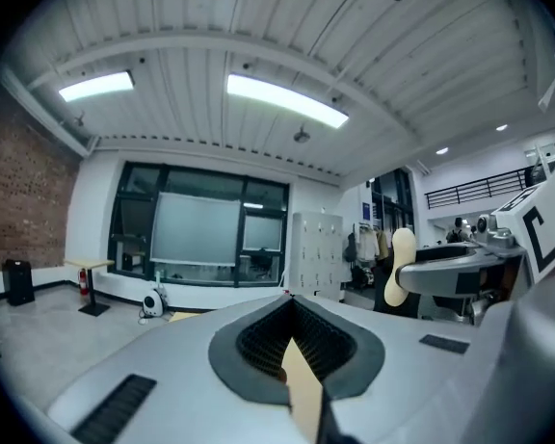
Operator: Report the depth value at the soap located at (404, 244). Tell me briefly.
Robot: About 0.11 meters.
Operator: distance the soap located at (404, 244) and the spot at pixel (206, 298)
Tell me briefly.
Robot: Around 2.77 meters, point to point.
Operator: Camera distance of the spot at pixel (332, 239)? Tell me briefly.
Robot: 2.38 meters from the camera.
Operator: As seen in the photo, which lies farther from the camera: the spot at pixel (351, 274) or the spot at pixel (192, 151)? Tell me briefly.
Robot: I think the spot at pixel (351, 274).
Operator: Next, the distance between the spot at pixel (378, 150) and the spot at pixel (332, 239). Tell me briefly.
Robot: Straight line: 1.71 meters.
Operator: How far does the spot at pixel (354, 269) sit from the spot at pixel (192, 151)? Tell me briefly.
Robot: My estimate is 3.90 meters.
